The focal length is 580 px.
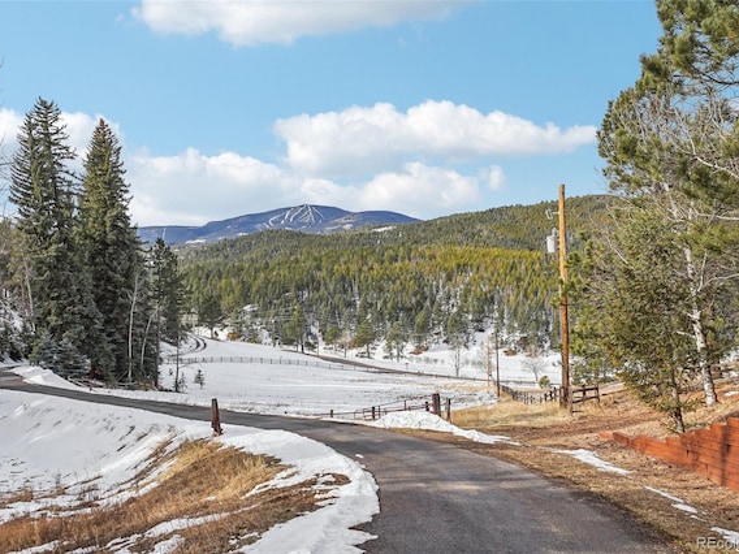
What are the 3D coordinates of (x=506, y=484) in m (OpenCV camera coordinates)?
(2.35, 3.55, 10.02)

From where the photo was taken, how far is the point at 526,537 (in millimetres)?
7099

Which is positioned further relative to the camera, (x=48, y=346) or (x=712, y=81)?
(x=48, y=346)

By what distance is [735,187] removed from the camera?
8.71 meters

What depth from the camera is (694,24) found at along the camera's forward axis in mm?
9486

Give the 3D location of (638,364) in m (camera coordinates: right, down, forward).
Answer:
(6.60, 2.16, 14.40)

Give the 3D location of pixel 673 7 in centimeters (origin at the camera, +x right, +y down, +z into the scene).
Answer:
(521, -463, 1007)

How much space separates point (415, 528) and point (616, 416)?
14.9m

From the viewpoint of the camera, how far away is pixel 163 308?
5529 cm

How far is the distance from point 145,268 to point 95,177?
1037 centimetres

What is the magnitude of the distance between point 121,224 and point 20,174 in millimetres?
7820

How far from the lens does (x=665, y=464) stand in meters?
12.0

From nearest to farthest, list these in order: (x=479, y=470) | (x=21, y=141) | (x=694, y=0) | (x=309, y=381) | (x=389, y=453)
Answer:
(x=694, y=0)
(x=479, y=470)
(x=389, y=453)
(x=21, y=141)
(x=309, y=381)

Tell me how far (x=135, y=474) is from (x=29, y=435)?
9.55 m

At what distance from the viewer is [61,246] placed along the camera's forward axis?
3524 centimetres

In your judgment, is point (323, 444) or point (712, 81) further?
point (323, 444)

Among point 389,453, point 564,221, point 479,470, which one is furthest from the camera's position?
point 564,221

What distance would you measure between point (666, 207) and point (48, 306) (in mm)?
34698

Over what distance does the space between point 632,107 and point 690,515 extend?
1250 centimetres

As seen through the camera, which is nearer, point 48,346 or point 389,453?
point 389,453

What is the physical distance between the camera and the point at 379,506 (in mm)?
8345

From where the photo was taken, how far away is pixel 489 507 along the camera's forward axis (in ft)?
27.8

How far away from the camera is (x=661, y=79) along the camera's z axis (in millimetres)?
10384
